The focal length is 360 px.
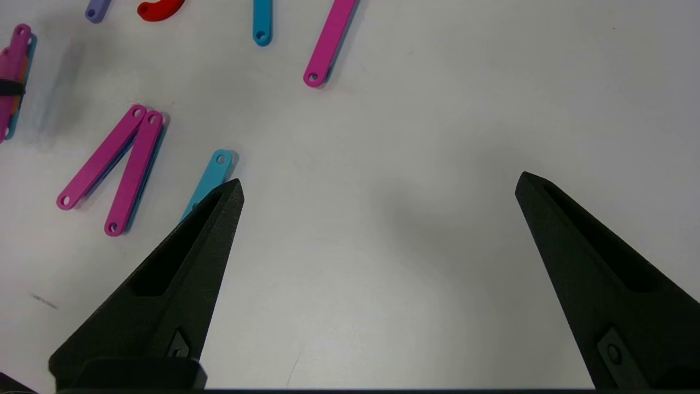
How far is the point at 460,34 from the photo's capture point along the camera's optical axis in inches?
13.21

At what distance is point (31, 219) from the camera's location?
14.39 inches

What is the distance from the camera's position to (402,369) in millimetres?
285

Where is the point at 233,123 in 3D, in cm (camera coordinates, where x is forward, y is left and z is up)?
(35.2, 11.8, 7.8)

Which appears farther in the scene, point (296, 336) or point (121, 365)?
point (296, 336)

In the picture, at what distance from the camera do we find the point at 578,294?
93 millimetres

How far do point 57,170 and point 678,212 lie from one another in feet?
1.90

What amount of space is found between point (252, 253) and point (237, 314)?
2.16 inches

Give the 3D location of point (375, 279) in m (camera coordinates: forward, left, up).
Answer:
(0.302, -0.019, -0.066)

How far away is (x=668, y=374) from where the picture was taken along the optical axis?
0.217 feet

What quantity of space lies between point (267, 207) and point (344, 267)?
0.09m

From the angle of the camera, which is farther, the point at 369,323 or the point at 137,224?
the point at 137,224

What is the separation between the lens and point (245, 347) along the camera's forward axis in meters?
0.31

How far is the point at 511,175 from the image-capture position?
30.4cm

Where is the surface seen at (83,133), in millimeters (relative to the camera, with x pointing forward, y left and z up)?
(377, 287, 73)

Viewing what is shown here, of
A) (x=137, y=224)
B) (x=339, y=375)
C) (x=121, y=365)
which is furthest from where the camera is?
(x=137, y=224)

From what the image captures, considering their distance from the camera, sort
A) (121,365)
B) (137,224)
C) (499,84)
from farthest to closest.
(137,224), (499,84), (121,365)

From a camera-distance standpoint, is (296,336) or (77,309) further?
(77,309)

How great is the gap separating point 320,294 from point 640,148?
294mm

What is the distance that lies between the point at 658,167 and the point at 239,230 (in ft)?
1.19

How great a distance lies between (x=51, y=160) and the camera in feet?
1.24

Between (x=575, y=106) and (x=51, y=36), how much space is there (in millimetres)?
563

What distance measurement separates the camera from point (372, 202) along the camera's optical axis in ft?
1.04
